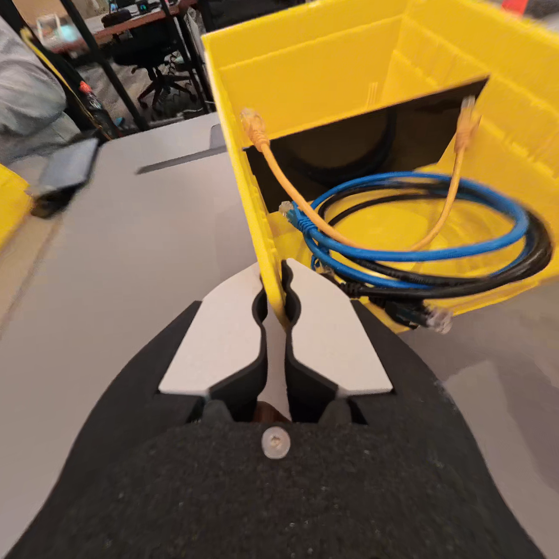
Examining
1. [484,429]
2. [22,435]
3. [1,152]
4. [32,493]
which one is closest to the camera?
[484,429]

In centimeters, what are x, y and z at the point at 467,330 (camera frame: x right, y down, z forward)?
(15.9, 4.3, 19.9)

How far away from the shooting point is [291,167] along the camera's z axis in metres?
0.205

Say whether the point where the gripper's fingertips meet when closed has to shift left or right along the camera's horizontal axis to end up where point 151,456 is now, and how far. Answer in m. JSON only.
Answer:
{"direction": "left", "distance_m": 0.024}

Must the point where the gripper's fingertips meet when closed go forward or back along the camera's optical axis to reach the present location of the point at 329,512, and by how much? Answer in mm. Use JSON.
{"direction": "back", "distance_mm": 103}

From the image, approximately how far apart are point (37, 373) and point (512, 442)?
43.5cm

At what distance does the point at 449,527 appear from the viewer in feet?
0.127

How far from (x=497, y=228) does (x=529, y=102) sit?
0.086m

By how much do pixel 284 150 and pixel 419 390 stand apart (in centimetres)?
19.0

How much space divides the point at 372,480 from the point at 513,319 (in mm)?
235

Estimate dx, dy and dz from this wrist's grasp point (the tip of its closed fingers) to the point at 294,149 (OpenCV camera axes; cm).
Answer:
(1.4, -9.7, 5.0)

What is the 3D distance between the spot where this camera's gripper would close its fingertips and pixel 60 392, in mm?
274

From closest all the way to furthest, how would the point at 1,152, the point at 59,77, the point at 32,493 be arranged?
the point at 32,493 → the point at 1,152 → the point at 59,77

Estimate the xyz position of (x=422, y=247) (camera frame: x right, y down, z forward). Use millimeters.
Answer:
(126, -28, 207)

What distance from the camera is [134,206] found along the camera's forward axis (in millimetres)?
393

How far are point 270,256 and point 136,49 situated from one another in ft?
8.253

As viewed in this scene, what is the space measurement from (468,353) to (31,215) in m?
0.720

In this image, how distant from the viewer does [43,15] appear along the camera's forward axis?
161.7 cm

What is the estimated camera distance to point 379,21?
233 millimetres

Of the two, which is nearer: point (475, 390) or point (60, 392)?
point (475, 390)

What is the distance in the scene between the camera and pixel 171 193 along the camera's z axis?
15.40 inches

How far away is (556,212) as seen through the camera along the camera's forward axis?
0.521 ft

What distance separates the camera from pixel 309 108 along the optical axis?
0.279m

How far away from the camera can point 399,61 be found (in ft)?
0.830

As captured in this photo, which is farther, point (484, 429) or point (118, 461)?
point (484, 429)

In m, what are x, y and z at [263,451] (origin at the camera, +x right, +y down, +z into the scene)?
(-0.003, 0.035, 0.049)

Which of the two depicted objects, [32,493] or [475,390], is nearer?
[475,390]
